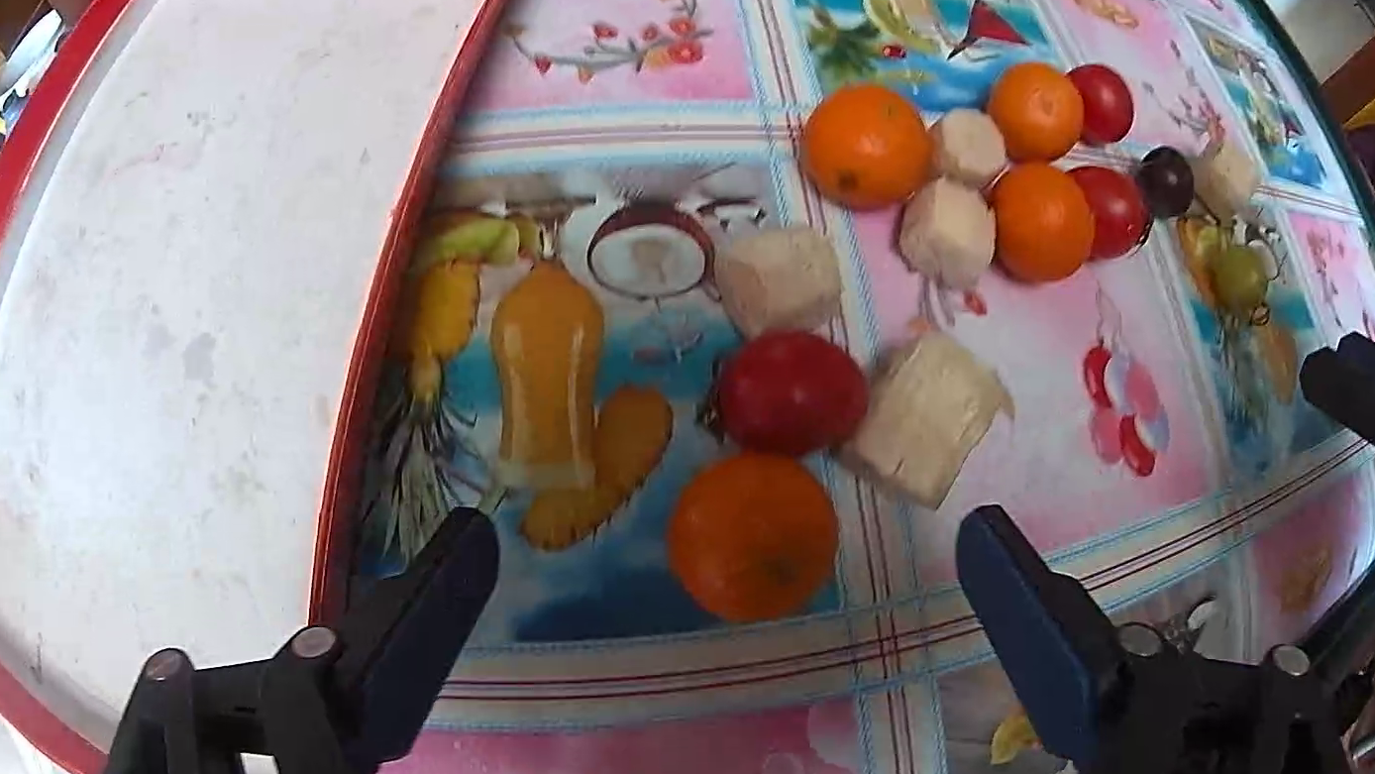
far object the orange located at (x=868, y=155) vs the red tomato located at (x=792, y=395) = orange
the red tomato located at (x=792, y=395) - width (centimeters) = 3
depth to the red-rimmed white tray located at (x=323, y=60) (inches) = 6
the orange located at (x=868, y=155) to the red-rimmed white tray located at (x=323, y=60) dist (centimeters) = 18
